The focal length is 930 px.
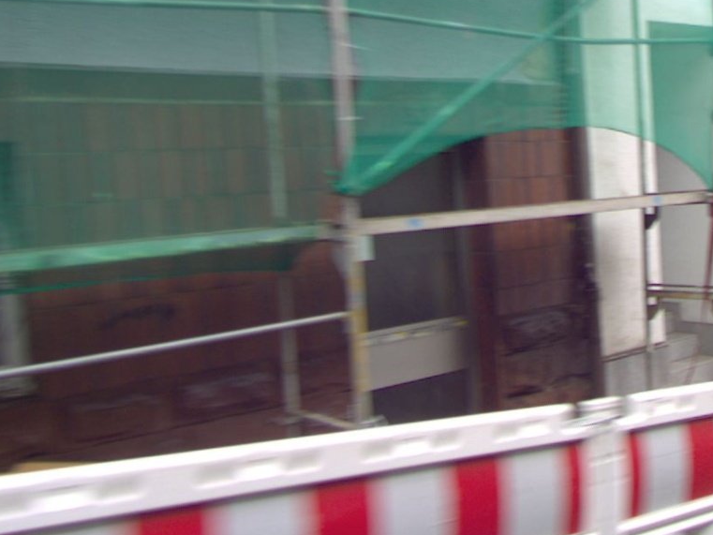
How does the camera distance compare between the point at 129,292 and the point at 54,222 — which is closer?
the point at 54,222

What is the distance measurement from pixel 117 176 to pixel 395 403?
4026 mm

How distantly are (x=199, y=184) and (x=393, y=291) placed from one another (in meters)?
3.16

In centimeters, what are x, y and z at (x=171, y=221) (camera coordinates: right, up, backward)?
(-92, 23, -493)

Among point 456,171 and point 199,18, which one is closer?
point 199,18

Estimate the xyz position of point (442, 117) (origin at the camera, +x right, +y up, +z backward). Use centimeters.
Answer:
(46, 75, -483)

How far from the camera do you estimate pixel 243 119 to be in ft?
16.9

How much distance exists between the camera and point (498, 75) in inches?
214

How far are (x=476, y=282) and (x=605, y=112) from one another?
63.7 inches

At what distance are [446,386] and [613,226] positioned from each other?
5.80ft

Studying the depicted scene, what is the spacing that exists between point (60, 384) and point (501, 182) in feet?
10.2

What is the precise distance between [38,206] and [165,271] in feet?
2.10

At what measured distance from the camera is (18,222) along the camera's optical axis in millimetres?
4781

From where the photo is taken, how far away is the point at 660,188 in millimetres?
7024

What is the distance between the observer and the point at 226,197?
5.12 m

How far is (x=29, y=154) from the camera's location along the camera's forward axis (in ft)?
15.0

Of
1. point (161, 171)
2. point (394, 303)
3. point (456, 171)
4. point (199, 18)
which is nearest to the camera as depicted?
point (161, 171)

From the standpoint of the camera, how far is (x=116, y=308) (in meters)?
4.98

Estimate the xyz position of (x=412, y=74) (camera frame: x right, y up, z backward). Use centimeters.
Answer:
(36, 116, -578)

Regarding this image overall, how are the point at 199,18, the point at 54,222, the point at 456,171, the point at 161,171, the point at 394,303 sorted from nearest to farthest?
the point at 54,222
the point at 161,171
the point at 199,18
the point at 456,171
the point at 394,303

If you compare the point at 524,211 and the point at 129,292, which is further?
the point at 524,211

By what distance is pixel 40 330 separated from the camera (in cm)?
478

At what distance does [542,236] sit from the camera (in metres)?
6.61
